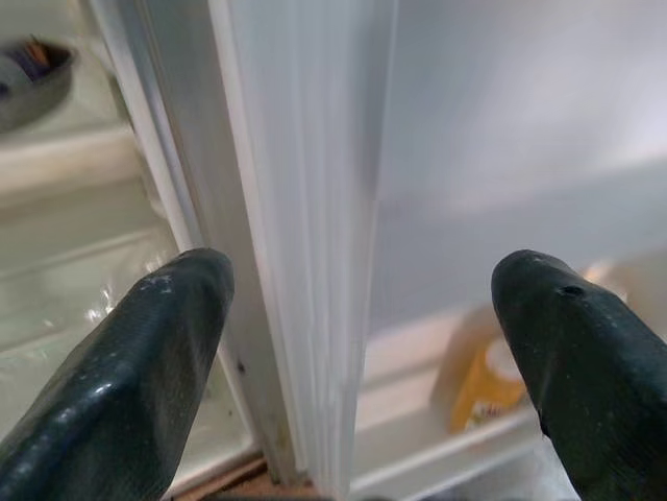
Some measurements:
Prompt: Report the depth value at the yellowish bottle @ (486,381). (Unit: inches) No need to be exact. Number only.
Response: 15

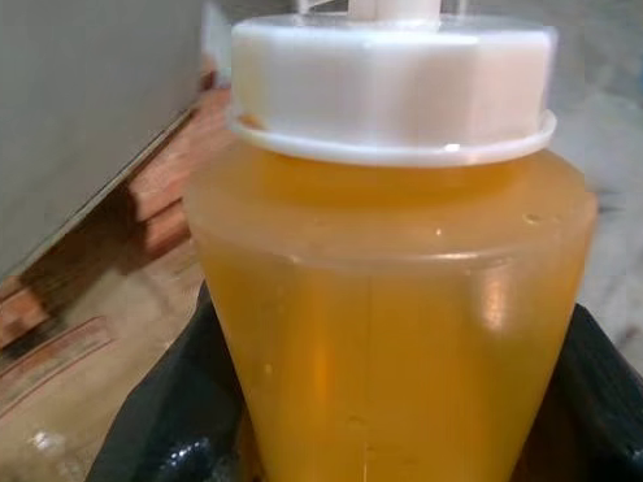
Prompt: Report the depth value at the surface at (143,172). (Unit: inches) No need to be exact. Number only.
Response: 26

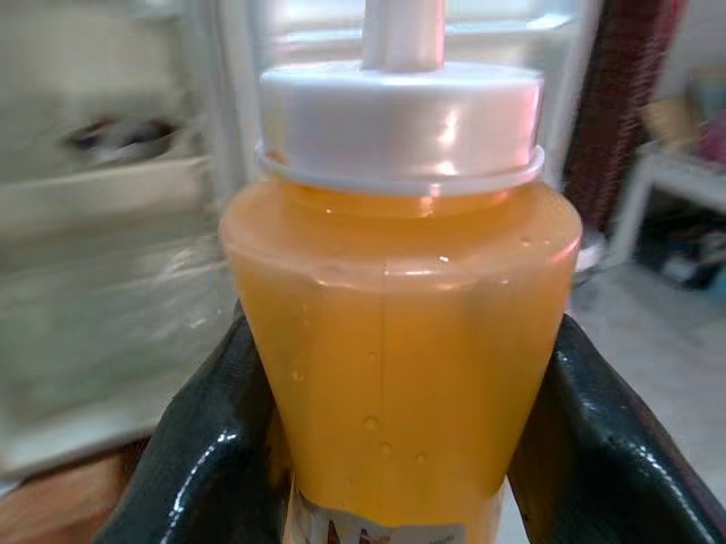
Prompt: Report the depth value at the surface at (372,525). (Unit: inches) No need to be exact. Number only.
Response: 3

